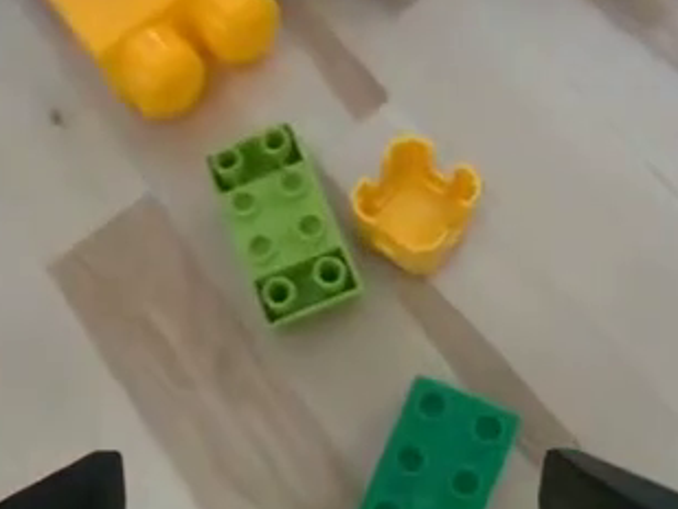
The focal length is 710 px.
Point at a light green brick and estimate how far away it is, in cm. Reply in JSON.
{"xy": [288, 220], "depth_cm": 21.9}
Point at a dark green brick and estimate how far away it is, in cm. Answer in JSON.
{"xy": [428, 496], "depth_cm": 19.4}
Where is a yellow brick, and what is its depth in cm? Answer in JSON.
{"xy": [161, 9], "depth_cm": 23.4}
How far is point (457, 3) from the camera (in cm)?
25.1
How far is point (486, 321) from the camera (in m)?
0.22
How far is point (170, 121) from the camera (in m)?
0.26
